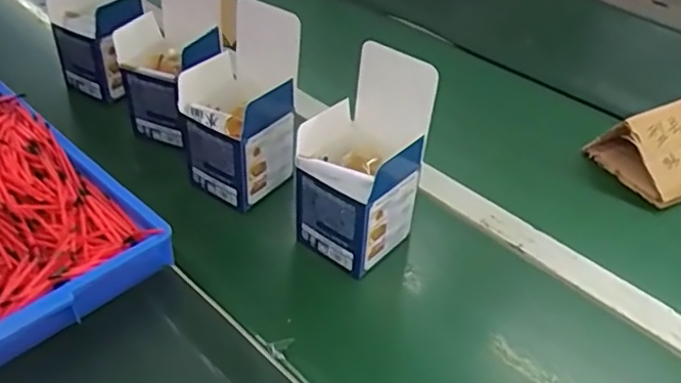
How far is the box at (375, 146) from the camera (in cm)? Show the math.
Edge pixels: (379, 42), (336, 264)
Physical size ≈ 20.2 cm
Size in pixels = √((379 - 336)² + (264 - 42)²) = 226 px
Focal length ≈ 630 px
Distance from the camera = focal length · physical size / size in pixels = 630 · 20.2 / 226 = 56.3 cm
